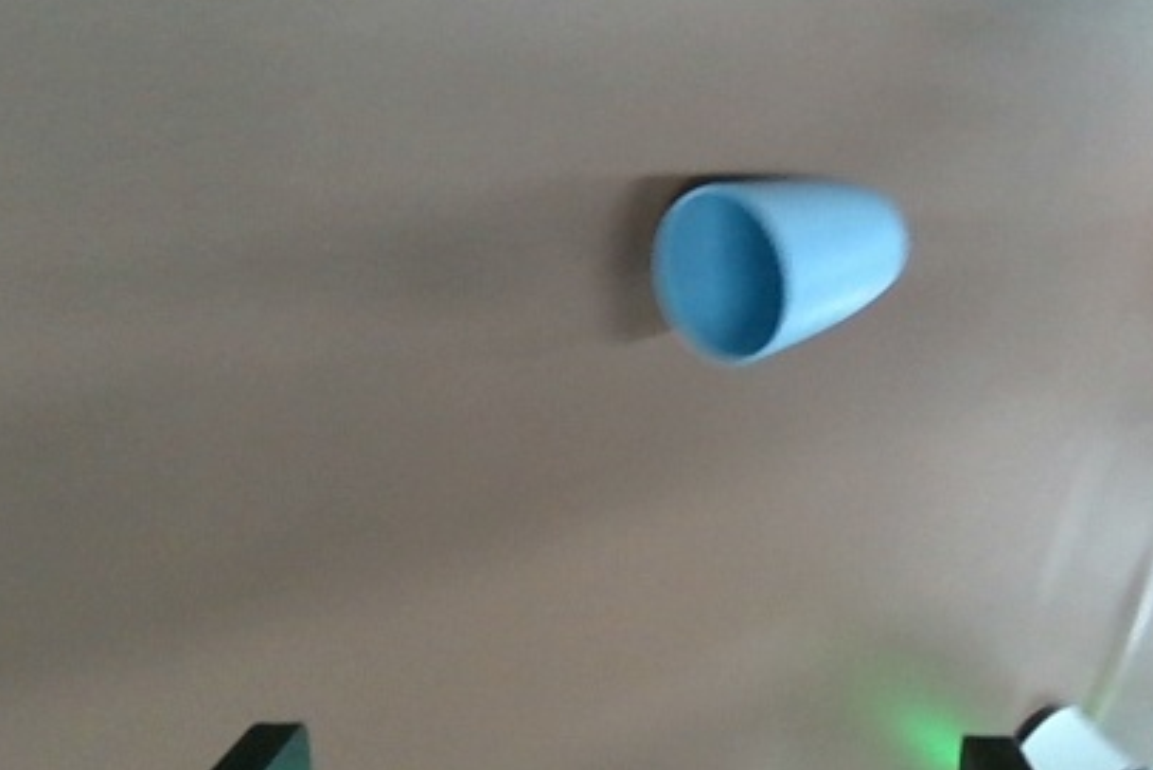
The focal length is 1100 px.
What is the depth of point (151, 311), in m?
0.361
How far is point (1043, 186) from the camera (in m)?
0.694
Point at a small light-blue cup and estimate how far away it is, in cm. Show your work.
Position in the image: (756, 296)
Opposite edges: (654, 271), (898, 271)
Size in the image = 898 - 654 = 244 px
Actual size: about 11.8 cm
Distance = focal length * actual size / size in the image = 1100 * 11.8 / 244 = 53.2 cm
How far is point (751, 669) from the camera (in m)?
0.679
